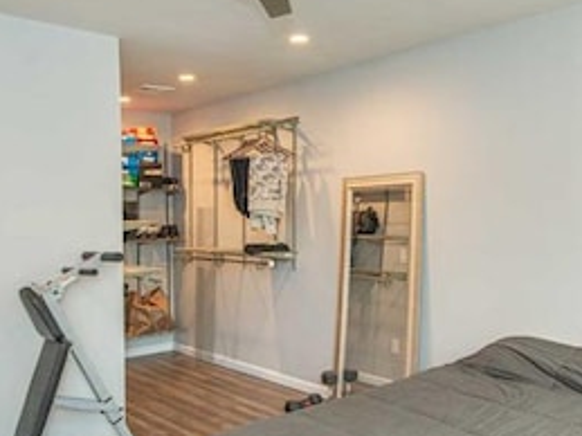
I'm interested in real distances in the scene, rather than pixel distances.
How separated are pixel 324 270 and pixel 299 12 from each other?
2230mm

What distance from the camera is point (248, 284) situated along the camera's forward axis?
236 inches

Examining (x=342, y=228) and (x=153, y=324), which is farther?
(x=153, y=324)

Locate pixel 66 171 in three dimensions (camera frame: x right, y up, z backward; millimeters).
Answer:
(-1356, 284, -4096)

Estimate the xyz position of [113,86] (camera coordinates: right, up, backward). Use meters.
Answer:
(-1.12, 0.86, -4.27)

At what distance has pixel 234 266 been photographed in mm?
6168

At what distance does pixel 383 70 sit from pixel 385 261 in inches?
57.8

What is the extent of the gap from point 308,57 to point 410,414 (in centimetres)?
291

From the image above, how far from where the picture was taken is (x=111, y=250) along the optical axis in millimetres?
4291

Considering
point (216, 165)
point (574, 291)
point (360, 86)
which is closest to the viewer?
point (574, 291)

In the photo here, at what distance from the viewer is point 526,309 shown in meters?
3.58

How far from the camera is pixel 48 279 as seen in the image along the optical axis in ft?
13.1

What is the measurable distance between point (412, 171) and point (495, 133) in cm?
76

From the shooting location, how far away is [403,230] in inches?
174

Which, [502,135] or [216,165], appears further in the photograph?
[216,165]

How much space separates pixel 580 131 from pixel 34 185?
3284 millimetres

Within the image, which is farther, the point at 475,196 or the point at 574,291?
the point at 475,196

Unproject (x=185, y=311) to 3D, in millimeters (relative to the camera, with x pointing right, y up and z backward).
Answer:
(-1105, -1046, -7023)

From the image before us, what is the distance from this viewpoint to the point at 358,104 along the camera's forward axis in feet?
15.9

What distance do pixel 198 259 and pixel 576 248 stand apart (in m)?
4.27

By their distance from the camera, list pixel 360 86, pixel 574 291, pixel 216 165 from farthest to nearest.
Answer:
pixel 216 165
pixel 360 86
pixel 574 291

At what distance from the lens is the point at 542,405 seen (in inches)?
108

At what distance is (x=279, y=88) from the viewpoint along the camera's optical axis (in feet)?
18.5
